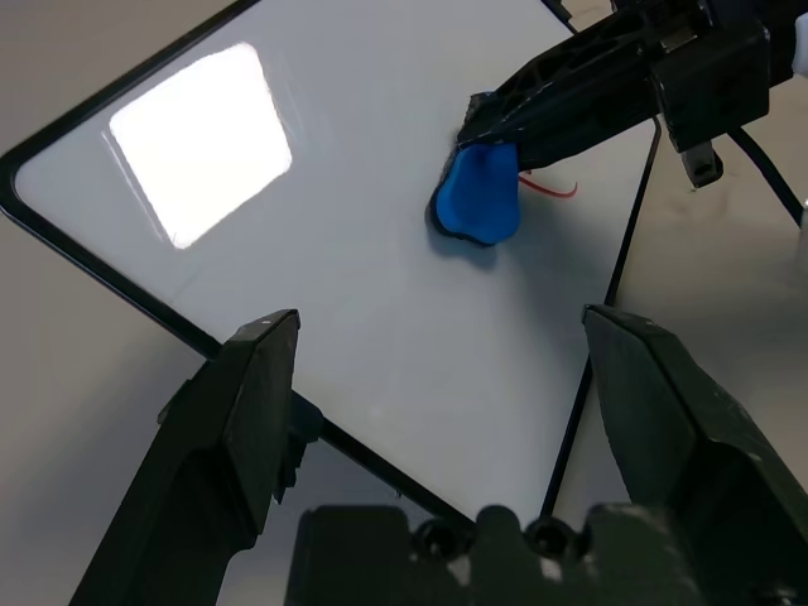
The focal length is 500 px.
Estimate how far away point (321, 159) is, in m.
0.193
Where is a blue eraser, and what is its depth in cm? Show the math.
Location: (477, 195)
Endpoints: (477, 145), (477, 241)
Span in pixels = 241 - 145 = 96 px
True span ~ 4.1 cm
Depth = focal length * true span / span in pixels = 500 * 4.1 / 96 = 21.4 cm
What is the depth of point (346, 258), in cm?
18.5
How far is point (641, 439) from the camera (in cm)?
9.2
